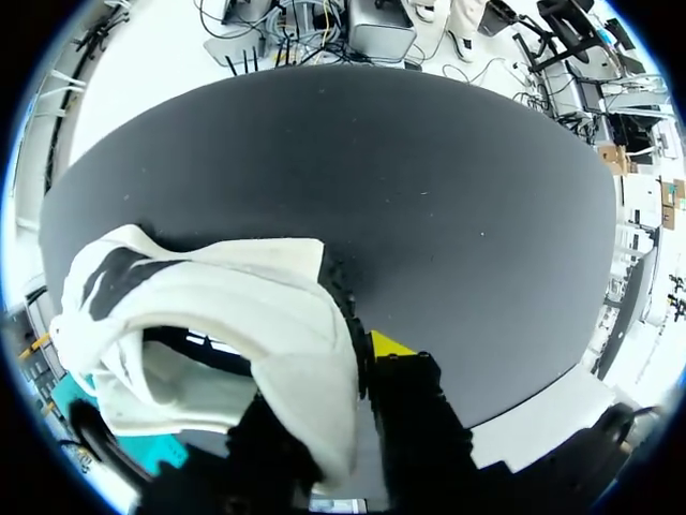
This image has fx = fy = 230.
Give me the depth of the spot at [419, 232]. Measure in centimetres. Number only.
15.0

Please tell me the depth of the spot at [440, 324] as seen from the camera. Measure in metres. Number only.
0.166

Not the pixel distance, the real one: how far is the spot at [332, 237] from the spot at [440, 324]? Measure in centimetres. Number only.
11.0

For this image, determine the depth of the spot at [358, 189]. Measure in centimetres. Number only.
14.1

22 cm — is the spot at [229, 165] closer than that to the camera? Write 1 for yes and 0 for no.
1

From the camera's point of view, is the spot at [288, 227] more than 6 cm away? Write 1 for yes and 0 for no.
1

